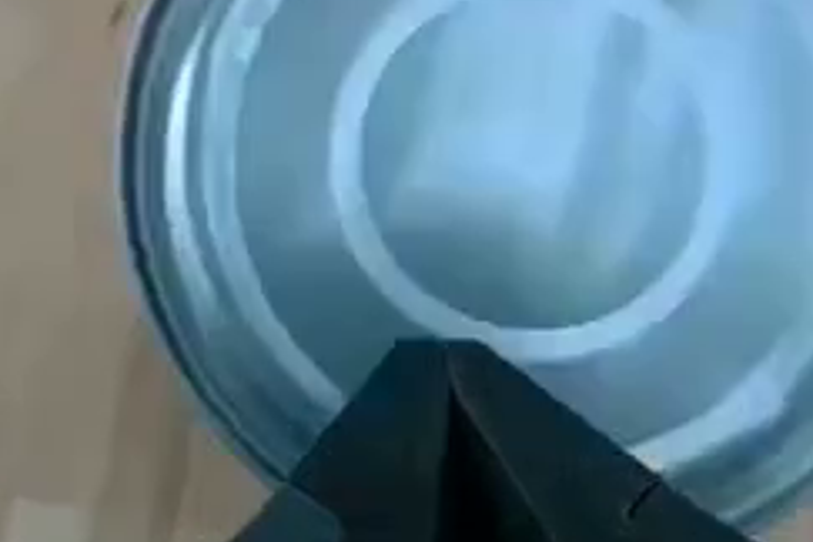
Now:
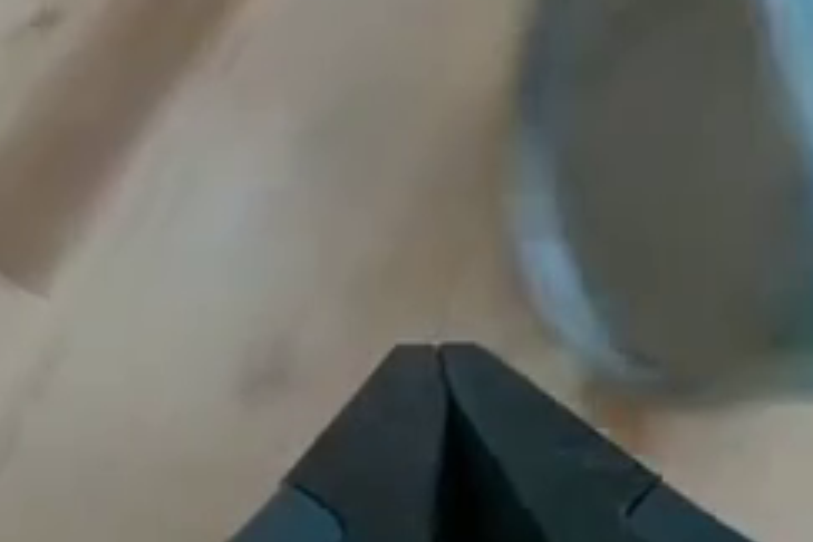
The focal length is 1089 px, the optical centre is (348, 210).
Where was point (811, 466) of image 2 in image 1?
out of view
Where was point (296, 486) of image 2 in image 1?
on the gripper
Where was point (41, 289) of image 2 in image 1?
out of view
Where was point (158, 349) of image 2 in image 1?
out of view
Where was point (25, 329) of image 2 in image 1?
out of view
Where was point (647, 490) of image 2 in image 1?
on the gripper
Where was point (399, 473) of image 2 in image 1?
on the gripper
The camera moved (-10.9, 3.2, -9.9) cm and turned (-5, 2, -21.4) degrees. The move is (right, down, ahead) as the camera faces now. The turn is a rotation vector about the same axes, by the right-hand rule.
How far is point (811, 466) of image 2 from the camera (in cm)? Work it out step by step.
Same point in image 1: out of view, so can't triangulate
Depth by eye ≈ 20.3 cm
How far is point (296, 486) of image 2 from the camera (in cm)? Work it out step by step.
Same point in image 1: it moves with the camera, so can't triangulate
Depth by eye ≈ 7.4 cm
